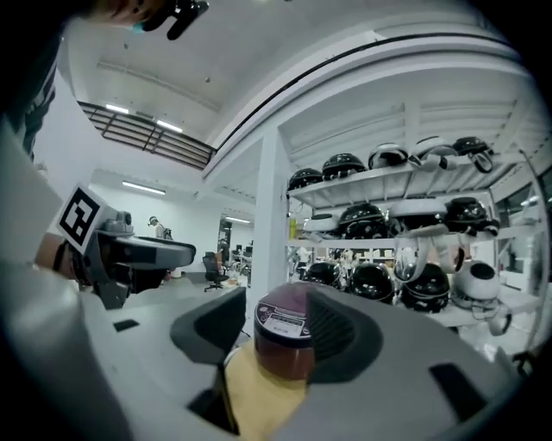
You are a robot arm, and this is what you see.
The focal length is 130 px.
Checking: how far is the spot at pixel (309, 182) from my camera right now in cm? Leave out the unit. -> 97.1
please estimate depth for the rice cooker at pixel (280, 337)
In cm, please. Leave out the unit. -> 22.3
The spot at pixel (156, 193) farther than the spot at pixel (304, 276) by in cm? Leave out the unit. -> 182.6
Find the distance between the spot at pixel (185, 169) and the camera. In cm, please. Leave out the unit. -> 266.5
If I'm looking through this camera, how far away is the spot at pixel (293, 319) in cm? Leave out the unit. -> 26.7
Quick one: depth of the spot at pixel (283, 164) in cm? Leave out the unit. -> 121.9
